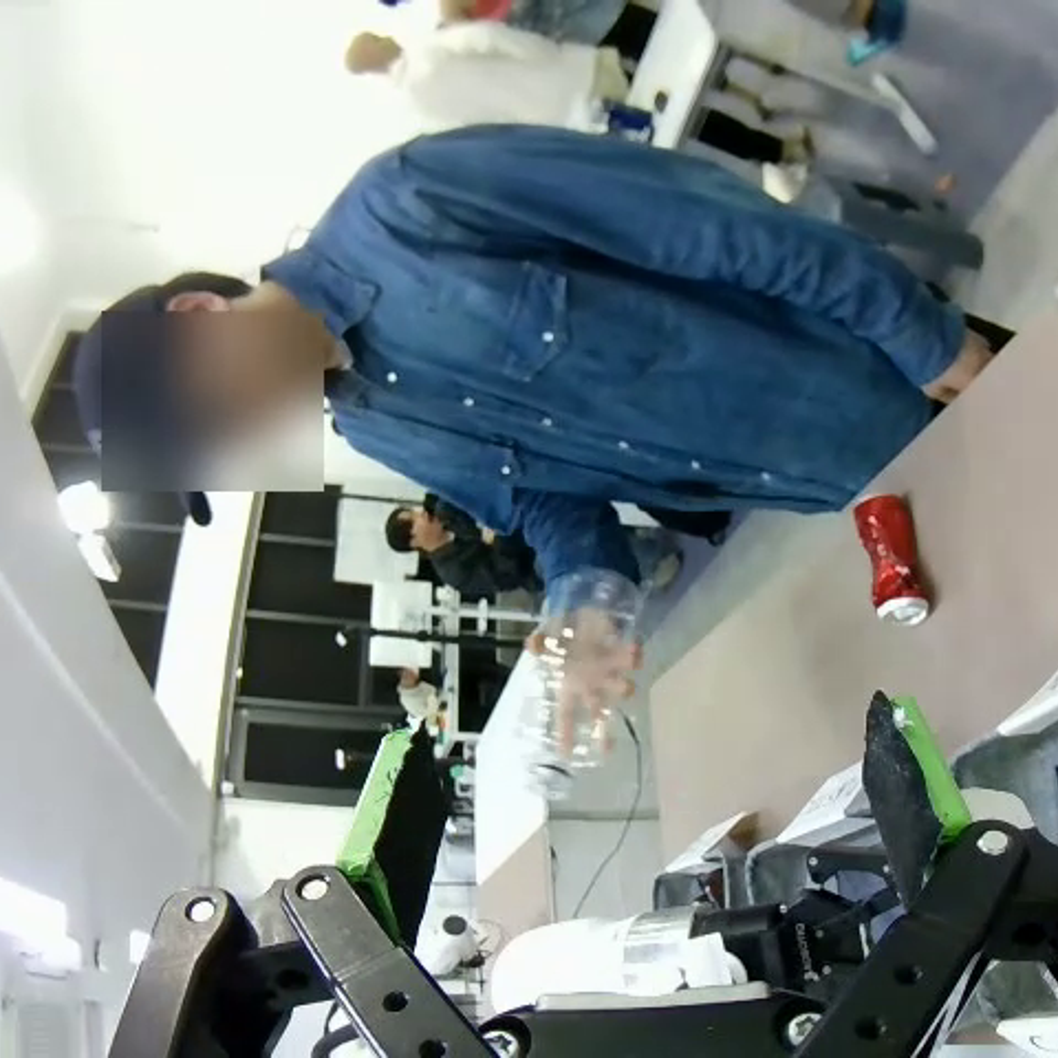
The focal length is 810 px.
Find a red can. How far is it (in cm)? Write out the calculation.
Location: (884, 516)
Opposite edges: (878, 497), (907, 624)
Apparent size = √((907 - 878)² + (624 - 497)²) = 130 px
Actual size ≈ 13.0 cm
Distance = focal length × actual size / apparent size = 810 × 13.0 / 130 = 81.0 cm
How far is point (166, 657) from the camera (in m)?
4.811
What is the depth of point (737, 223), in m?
0.742
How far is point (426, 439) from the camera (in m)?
0.907
